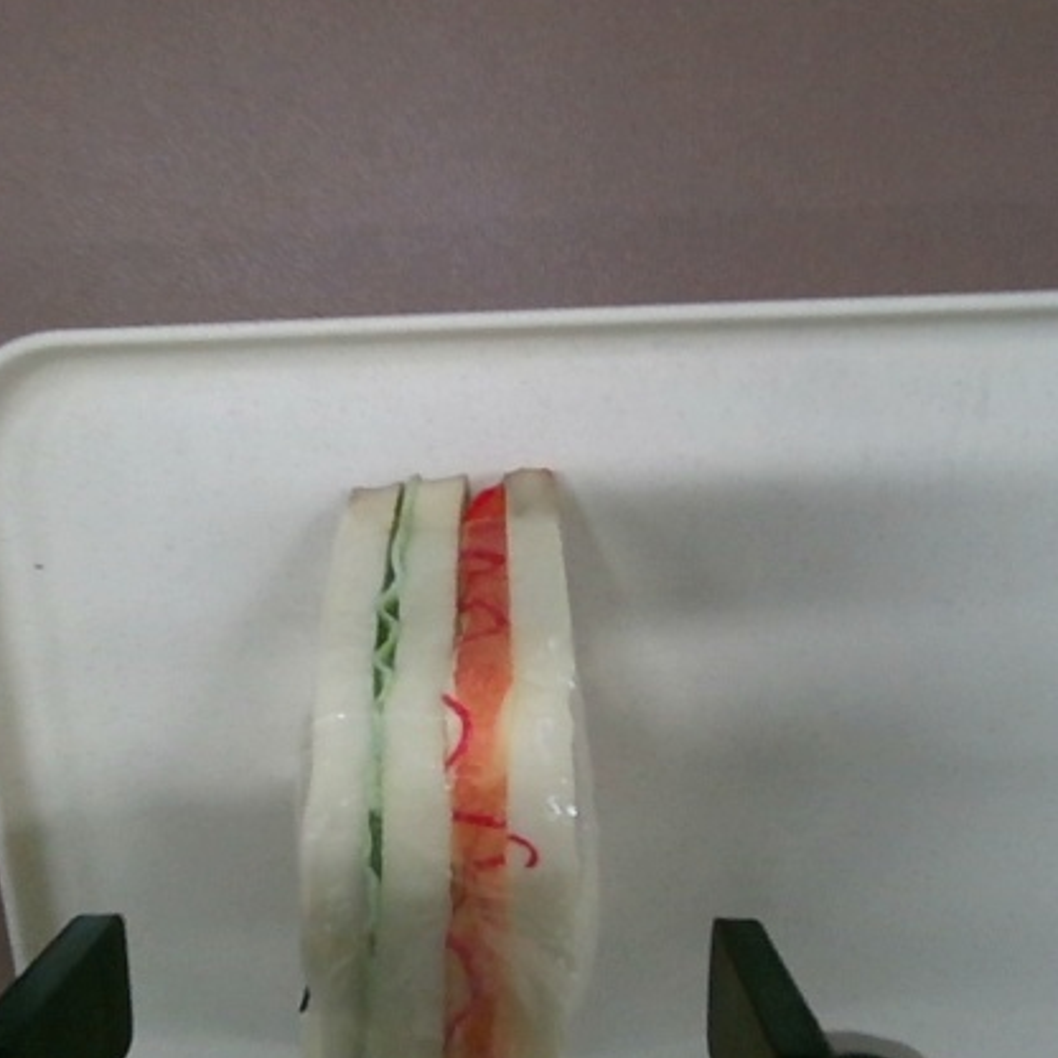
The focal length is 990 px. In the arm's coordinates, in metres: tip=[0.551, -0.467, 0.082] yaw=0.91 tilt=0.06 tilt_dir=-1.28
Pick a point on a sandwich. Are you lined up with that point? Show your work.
Sandwich: at (446, 835)
Where the gripper would land: (427, 931)
Error right in the image ≈ 0.003 m
Error up in the image ≈ 0.015 m
Image right, in the arm's axes = (cos(yaw), sin(yaw)) = (cos(0.91), sin(0.91)) = (0.614, 0.790)
Image up, in the arm's axes = (-sin(yaw), cos(yaw)) = (-0.790, 0.614)
Move = error right · image right + error up · image up = 0.003 · (0.614, 0.790) + 0.015 · (-0.790, 0.614) = (-0.010, 0.012) m
New position = tip + move = (0.551, -0.467) + (-0.010, 0.012) = (0.541, -0.455) m
Length of the move = √((-0.010)² + 0.012²) = 0.016 m
Lined up (within 0.02 m)? 0.016 < 0.02, so yes
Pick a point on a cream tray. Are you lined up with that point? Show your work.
Cream tray: at (952, 632)
Where the gripper would land: (427, 931)
Error right in the image ≈ 0.115 m
Error up in the image ≈ 0.033 m
Image right, in the arm's axes = (cos(yaw), sin(yaw)) = (cos(0.91), sin(0.91)) = (0.614, 0.790)
Image up, in the arm's axes = (-sin(yaw), cos(yaw)) = (-0.790, 0.614)
Move = error right · image right + error up · image up = 0.115 · (0.614, 0.790) + 0.033 · (-0.790, 0.614) = (0.045, 0.111) m
New position = tip + move = (0.551, -0.467) + (0.045, 0.111) = (0.596, -0.356) m
Length of the move = √(0.045² + 0.111²) = 0.120 m
Lined up (within 0.02 m)? 0.120 ≥ 0.02, so no
